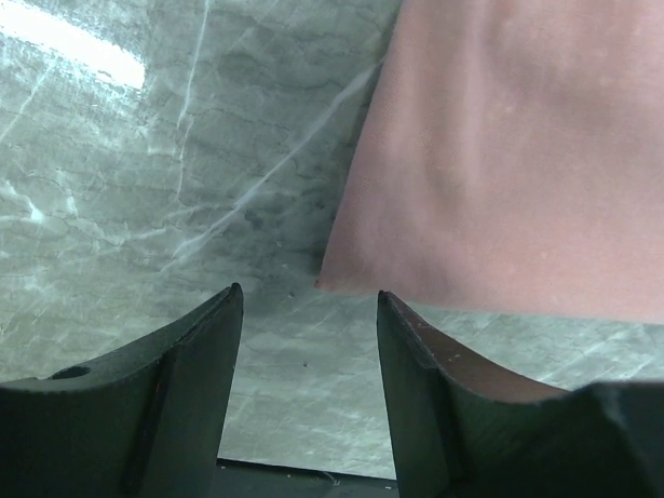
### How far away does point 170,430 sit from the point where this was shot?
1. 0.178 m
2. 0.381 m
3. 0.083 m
3.

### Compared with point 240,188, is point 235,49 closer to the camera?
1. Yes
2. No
1.

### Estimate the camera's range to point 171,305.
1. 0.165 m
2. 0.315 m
1.

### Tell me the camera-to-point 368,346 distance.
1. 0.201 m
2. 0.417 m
1.

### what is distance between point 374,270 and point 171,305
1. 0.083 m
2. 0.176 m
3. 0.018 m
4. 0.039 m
1.

